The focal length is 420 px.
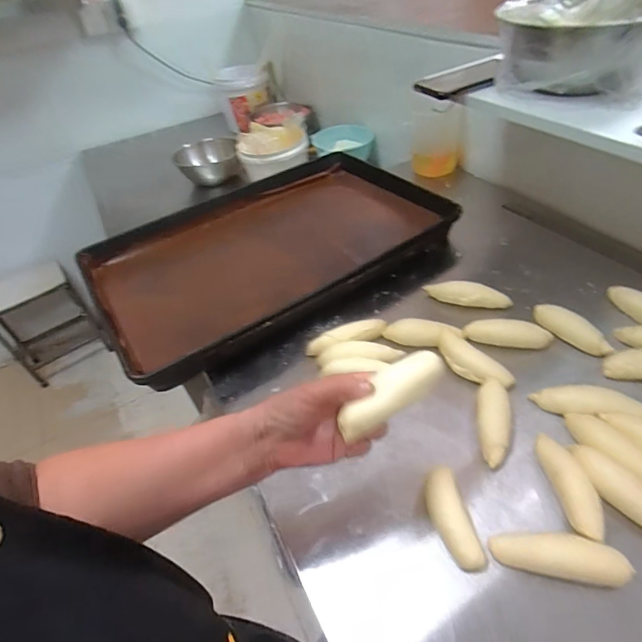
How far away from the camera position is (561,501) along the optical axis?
0.41 m

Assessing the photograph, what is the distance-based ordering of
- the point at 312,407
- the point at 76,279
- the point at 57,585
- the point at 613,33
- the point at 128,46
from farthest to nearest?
the point at 76,279 → the point at 128,46 → the point at 613,33 → the point at 312,407 → the point at 57,585

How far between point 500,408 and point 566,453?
3.09 inches

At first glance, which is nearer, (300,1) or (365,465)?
(365,465)

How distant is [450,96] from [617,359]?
434 mm

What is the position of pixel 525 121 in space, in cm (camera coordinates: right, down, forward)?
(27.3, -26.4, 54.2)

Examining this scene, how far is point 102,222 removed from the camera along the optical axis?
171.1 cm

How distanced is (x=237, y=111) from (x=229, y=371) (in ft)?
4.42

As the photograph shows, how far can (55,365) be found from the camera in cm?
195.6

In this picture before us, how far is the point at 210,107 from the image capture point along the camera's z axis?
66.84 inches

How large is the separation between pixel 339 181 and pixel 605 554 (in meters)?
0.81

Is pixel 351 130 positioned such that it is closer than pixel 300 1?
Yes

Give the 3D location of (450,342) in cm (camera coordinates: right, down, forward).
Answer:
(17.5, 2.9, 55.6)

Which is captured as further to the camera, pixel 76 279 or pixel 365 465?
pixel 76 279

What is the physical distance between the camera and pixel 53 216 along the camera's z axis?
5.567ft

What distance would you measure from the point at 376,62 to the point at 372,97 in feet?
0.55

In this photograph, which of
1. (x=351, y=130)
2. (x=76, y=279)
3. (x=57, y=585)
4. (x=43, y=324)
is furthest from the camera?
(x=43, y=324)

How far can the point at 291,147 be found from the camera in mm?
1206

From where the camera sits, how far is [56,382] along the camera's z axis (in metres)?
1.93

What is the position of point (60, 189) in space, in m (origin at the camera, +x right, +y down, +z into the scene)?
(-0.958, -0.489, 1.650)

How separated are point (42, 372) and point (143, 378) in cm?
169.0

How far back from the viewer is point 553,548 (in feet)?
1.21

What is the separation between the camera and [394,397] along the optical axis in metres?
0.34
